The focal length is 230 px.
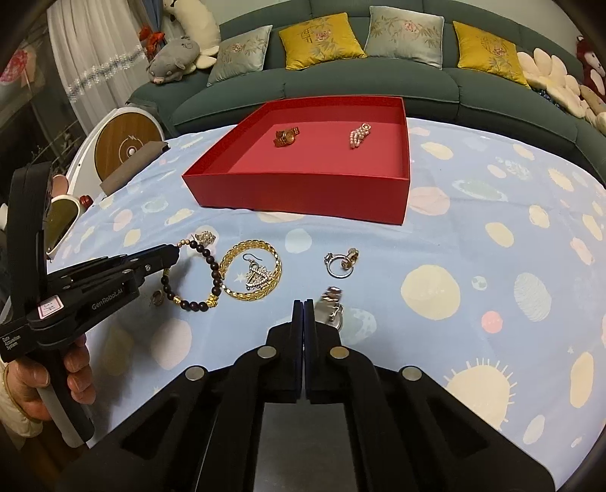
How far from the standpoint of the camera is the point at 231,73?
1.066 m

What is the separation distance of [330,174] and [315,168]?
0.109m

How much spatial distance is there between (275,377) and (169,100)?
1.508 m

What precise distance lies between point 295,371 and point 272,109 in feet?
1.408

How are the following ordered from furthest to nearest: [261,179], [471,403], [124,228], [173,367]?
1. [124,228]
2. [261,179]
3. [173,367]
4. [471,403]

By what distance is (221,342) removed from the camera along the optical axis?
0.160 meters

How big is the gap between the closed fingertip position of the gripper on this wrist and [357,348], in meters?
0.048

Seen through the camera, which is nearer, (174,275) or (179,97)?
(174,275)

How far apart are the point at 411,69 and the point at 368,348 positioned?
104.4cm

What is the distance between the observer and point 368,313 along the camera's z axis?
154 mm

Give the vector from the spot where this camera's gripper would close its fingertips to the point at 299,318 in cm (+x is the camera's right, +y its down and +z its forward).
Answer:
(-0.3, -0.4, -2.7)

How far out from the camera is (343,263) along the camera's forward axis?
0.582 ft

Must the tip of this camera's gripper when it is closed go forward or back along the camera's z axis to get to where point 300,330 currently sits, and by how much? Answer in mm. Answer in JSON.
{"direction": "back", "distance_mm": 36}

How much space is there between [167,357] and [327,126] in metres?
0.386

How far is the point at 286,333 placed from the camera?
3.60 inches

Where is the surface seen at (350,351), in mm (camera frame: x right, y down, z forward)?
(17, 39, 78)

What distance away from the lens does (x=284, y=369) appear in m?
0.074

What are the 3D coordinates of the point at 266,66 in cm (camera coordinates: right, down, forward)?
(-22.4, -108.8, 109.1)

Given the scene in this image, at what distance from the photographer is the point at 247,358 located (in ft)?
0.245

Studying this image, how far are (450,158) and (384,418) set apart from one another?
0.311 m

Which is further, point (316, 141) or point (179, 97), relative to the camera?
point (179, 97)

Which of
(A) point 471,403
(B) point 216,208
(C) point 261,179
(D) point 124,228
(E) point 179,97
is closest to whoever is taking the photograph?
(A) point 471,403

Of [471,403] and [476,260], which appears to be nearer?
[471,403]

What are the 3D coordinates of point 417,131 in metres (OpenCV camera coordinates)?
(0.180, -0.179, 0.303)

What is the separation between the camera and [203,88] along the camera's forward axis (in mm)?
1163

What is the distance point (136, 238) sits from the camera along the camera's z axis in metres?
0.269

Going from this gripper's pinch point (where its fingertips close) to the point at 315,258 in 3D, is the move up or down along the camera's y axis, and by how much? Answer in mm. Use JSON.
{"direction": "up", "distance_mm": 26}
